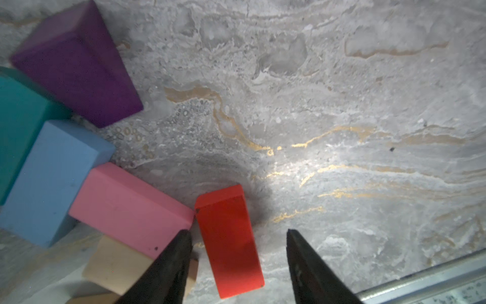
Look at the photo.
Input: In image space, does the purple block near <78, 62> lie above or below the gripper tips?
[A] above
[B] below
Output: [A]
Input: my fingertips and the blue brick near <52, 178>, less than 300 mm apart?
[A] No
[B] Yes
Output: [B]
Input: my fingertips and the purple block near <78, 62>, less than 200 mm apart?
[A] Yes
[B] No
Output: [A]
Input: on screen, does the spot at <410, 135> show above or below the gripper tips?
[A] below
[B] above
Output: [B]
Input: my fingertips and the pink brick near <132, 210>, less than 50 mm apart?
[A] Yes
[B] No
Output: [B]
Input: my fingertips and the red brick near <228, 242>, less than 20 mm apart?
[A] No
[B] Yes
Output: [B]
